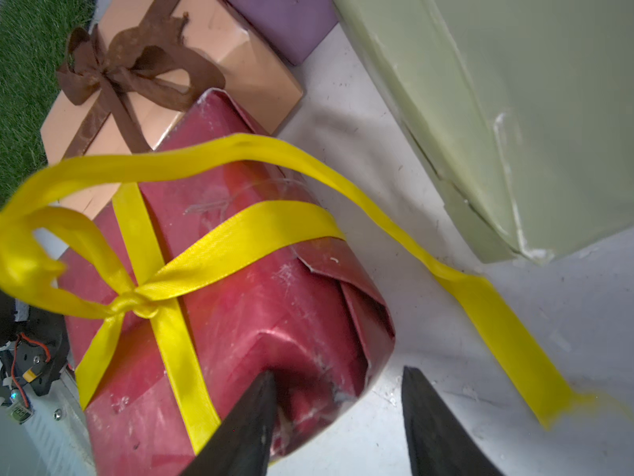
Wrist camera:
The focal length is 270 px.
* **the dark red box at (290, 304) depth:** 3.6 in.
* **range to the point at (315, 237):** 4.2 in.
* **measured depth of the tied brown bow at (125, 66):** 6.4 in.
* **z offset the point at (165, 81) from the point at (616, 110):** 3.4 in.
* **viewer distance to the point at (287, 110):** 7.2 in.
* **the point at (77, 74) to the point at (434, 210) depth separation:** 1.6 in.
